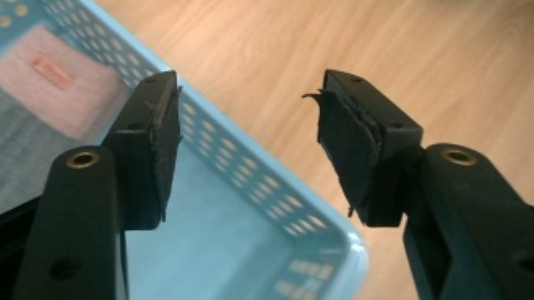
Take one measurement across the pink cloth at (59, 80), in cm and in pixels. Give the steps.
Physical size: about 5.7 cm
Endpoints: (37, 115), (79, 52)
Apparent size = sqrt((79 - 37)^2 + (115 - 52)^2) = 76 px
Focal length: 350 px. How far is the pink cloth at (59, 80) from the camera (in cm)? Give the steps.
Depth = focal length * physical size / apparent size = 350 * 5.7 / 76 = 26.2 cm
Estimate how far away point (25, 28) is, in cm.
28.2
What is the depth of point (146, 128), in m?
0.078
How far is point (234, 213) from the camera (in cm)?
24.3
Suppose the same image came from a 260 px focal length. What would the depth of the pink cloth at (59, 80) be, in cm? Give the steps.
Depth = focal length * physical size / apparent size = 260 * 5.7 / 76 = 19.5 cm
